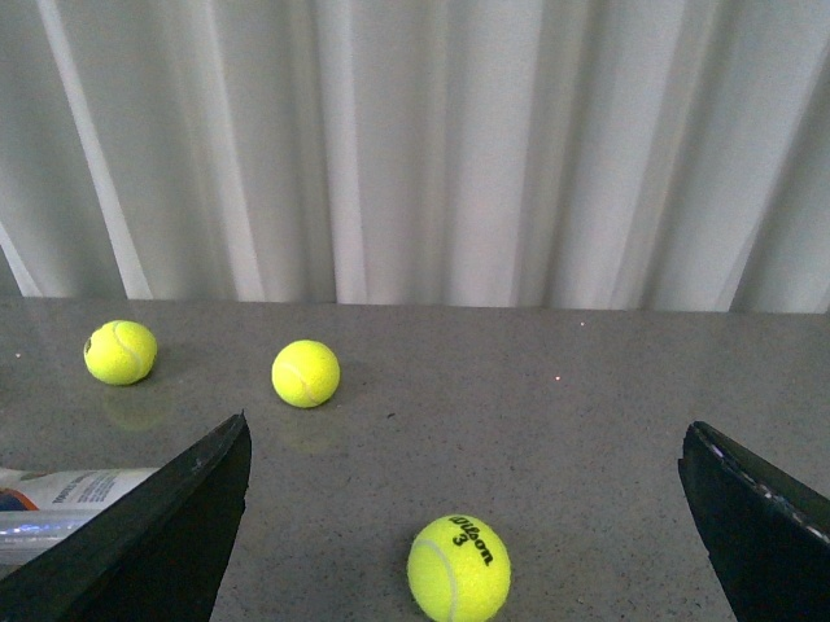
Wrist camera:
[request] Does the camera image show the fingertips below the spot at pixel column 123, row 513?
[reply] No.
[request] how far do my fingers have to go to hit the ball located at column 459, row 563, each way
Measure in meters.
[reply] Go 0.018 m right, 0.213 m down and 0.118 m forward.
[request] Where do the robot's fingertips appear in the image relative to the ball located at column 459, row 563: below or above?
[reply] The robot's fingertips appear above the ball located at column 459, row 563 in the image.
